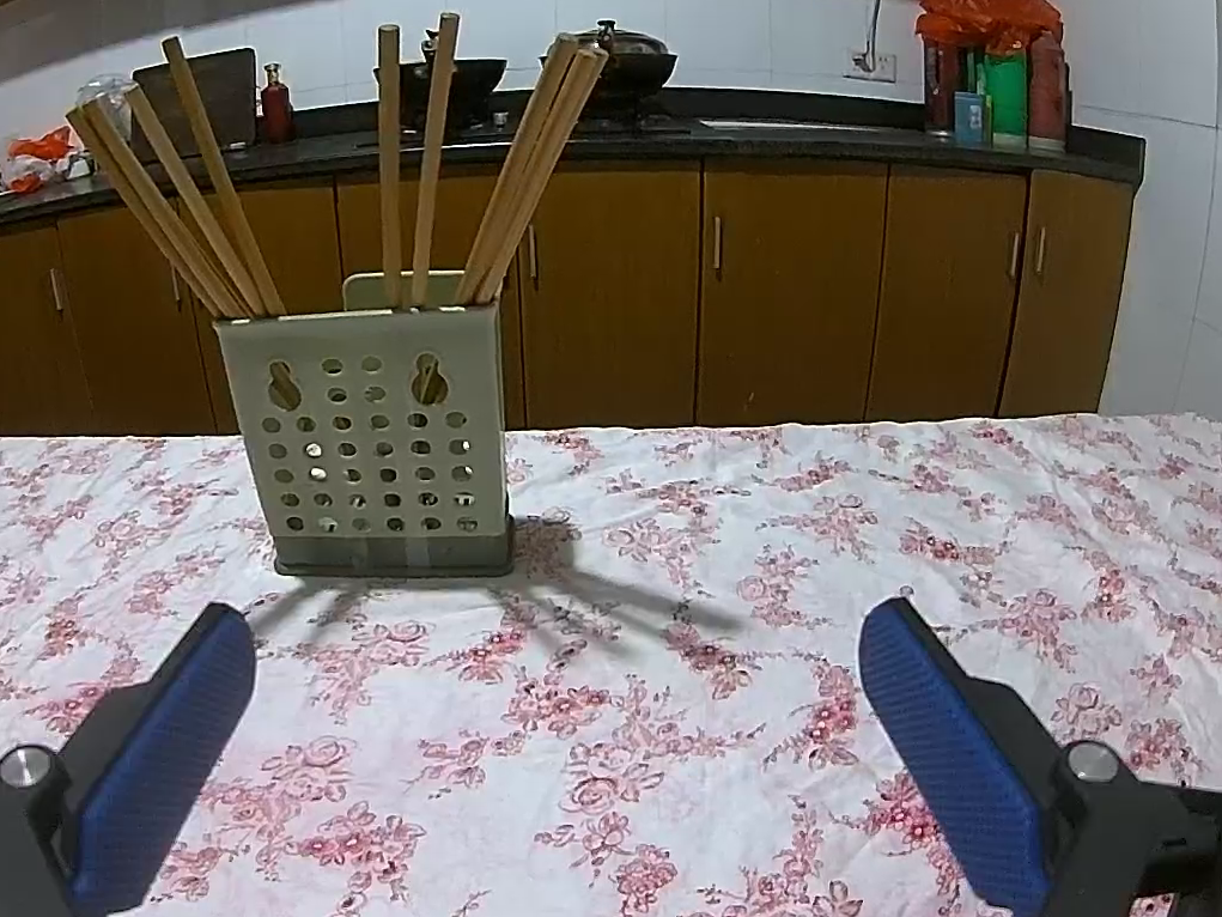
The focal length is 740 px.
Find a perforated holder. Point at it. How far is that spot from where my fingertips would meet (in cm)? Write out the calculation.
Where the fingertips would meet: pixel (565, 610), depth ≈ 12.9 cm
Perforated holder: pixel (368, 412), depth ≈ 33.2 cm
Forward = object depth - fingertip depth = 33.2 - 12.9 = 20.3 cm
Right of the fingertips ≈ -8.9 cm
Down from the fingertips ≈ -3.4 cm
Straight-line distance = √(forward² + right² + down²) = √(20.3² + (-8.9)² + (-3.4)²) = 22.4 cm
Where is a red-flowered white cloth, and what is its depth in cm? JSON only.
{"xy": [573, 855], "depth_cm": 21.9}
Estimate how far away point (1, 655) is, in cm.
28.8
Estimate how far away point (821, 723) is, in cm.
26.7
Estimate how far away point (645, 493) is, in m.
0.44
